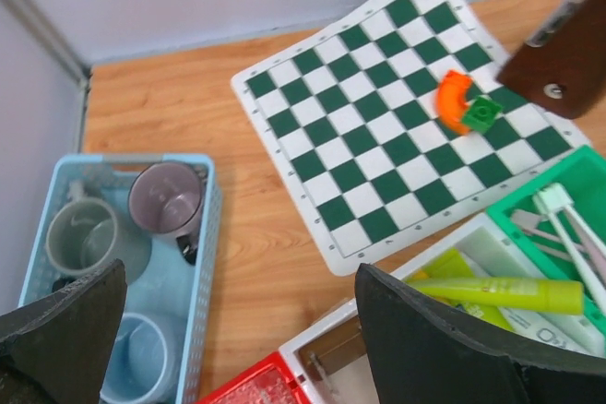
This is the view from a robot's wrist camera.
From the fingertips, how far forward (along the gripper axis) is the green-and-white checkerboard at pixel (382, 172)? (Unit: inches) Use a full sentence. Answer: Counting only the direction the gripper points, the green-and-white checkerboard at pixel (382, 172) is ahead of the jaw tips by 11.2 inches.
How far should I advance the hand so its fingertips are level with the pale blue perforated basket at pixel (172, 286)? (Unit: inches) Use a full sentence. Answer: Projected onto the approach axis, the distance from the fingertips to the pale blue perforated basket at pixel (172, 286) comes to 7.0 inches.
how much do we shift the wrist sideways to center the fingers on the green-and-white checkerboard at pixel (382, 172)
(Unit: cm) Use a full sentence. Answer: Relative to the jaws, the side-to-side position of the green-and-white checkerboard at pixel (382, 172) is 17.3 centimetres to the right.
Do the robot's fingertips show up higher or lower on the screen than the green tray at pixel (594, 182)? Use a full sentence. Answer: The robot's fingertips are lower in the image.
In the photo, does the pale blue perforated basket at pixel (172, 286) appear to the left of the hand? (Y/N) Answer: Y
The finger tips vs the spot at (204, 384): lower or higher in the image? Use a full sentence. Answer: In the image, the finger tips appear higher than the spot at (204, 384).
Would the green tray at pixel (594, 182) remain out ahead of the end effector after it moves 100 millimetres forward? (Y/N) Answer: Y
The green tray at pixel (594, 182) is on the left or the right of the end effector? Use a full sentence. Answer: To line up with the green tray at pixel (594, 182), the gripper must shift right.
